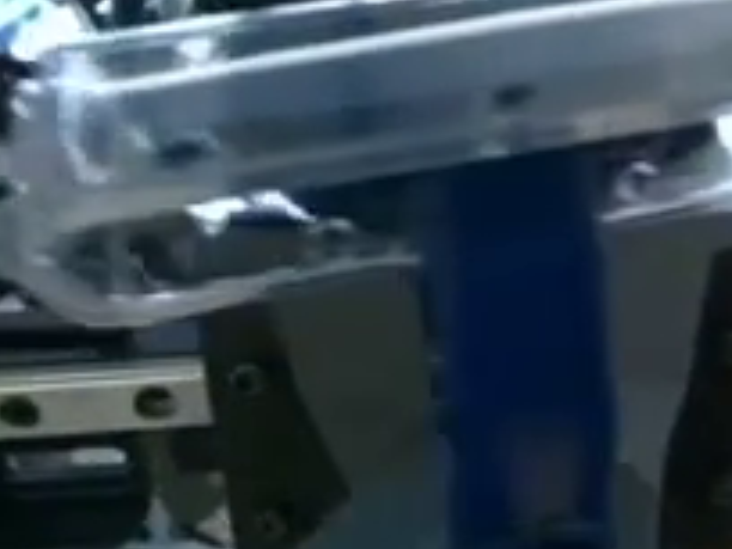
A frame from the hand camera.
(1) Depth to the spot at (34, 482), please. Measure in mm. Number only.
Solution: 206
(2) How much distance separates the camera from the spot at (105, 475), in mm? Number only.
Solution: 207
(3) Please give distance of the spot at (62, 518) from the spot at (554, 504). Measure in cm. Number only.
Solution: 14.4
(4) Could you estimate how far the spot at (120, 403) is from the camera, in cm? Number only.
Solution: 19.5
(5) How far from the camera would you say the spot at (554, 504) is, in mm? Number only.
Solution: 83
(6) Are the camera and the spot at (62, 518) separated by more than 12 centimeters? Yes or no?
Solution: Yes.
